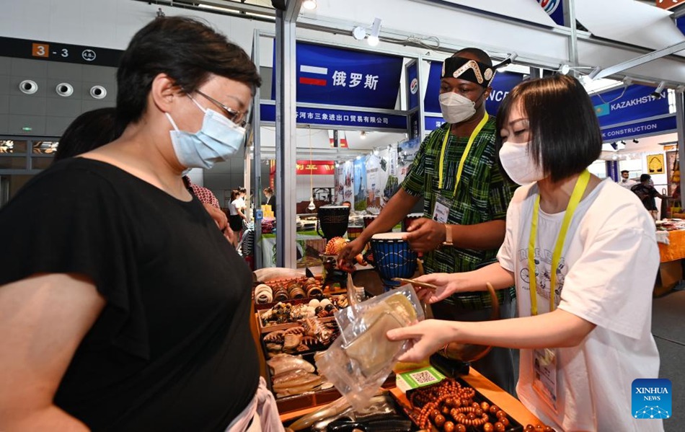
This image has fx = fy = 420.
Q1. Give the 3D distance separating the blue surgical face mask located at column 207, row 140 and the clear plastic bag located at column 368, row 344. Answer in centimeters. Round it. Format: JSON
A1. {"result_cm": 41}

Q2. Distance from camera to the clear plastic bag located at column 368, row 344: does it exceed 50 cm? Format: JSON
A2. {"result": true}

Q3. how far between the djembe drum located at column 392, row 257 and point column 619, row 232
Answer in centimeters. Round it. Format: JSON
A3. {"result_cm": 64}

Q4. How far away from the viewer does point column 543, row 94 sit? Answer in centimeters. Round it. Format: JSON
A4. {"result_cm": 77}

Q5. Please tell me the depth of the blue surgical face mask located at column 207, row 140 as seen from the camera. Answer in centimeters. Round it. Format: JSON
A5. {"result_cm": 66}

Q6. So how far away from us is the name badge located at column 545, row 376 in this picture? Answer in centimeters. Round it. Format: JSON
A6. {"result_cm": 83}

